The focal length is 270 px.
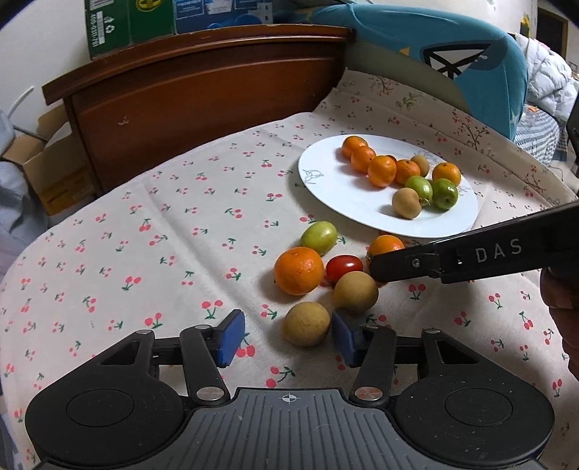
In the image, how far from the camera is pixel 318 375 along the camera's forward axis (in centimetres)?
14.4

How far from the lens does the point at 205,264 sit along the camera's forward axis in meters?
0.201

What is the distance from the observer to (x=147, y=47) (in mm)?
224

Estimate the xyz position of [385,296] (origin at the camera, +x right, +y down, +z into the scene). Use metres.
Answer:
(0.068, 0.033, 0.183)

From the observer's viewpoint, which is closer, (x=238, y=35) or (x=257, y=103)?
(x=238, y=35)

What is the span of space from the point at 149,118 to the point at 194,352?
34.6cm

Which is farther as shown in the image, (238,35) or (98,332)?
(238,35)

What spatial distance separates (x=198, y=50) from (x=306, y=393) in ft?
1.242

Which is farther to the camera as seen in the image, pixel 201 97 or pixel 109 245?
pixel 201 97

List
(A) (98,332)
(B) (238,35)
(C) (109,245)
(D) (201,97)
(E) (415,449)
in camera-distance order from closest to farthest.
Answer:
(E) (415,449)
(A) (98,332)
(C) (109,245)
(B) (238,35)
(D) (201,97)

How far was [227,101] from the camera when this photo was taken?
0.353 metres

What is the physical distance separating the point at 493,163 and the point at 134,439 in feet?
1.425

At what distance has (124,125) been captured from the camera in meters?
0.285

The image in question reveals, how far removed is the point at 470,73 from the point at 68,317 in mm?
521

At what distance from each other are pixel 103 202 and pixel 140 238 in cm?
10.0

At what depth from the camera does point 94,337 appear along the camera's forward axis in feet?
0.498

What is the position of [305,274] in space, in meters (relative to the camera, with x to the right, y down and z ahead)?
(0.009, 0.016, 0.170)

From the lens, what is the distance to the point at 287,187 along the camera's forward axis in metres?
0.275

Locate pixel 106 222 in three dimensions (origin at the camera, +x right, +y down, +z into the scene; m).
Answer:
(-0.194, -0.029, 0.236)

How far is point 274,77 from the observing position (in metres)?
0.365

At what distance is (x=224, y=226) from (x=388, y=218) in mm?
144

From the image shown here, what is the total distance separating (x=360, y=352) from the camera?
9.7 cm

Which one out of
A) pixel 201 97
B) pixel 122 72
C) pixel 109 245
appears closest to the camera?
pixel 109 245
